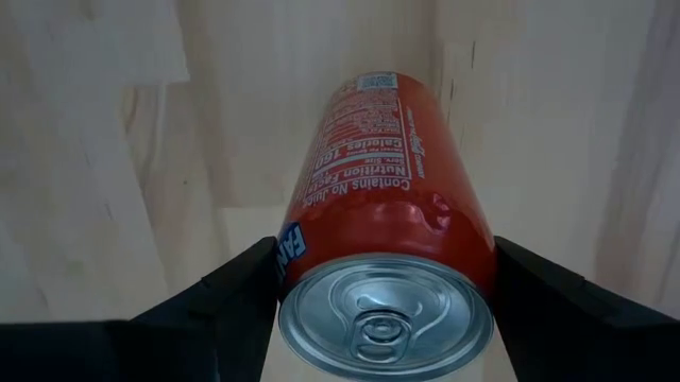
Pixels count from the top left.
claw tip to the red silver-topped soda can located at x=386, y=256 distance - 0.038 meters
